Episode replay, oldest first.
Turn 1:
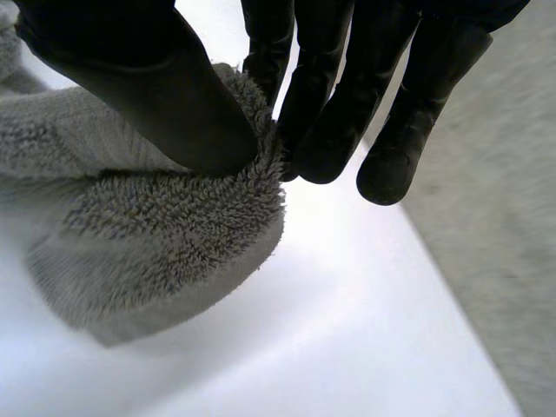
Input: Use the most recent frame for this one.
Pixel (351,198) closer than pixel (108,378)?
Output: No.
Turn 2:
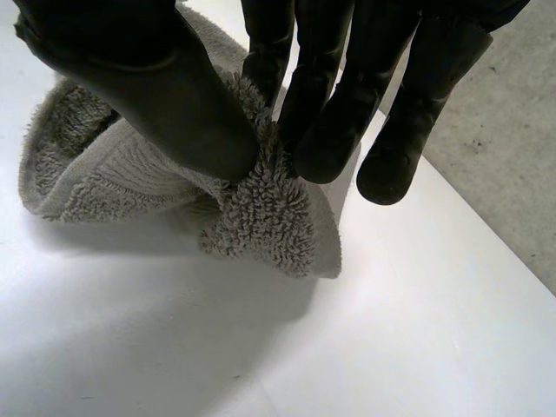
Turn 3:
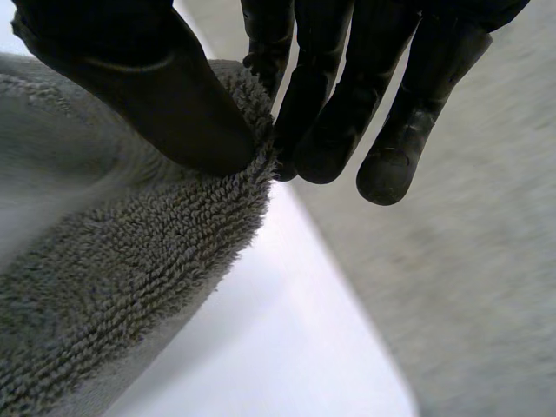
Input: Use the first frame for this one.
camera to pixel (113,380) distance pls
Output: 0.247 m.
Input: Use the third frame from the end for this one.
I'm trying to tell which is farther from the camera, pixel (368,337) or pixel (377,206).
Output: Pixel (377,206).
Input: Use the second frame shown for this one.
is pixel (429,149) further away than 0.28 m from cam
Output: Yes.
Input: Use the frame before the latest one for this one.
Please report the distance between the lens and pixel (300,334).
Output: 0.198 m.
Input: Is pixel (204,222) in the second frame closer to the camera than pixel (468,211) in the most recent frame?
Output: Yes.
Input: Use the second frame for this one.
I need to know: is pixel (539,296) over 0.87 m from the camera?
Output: No.
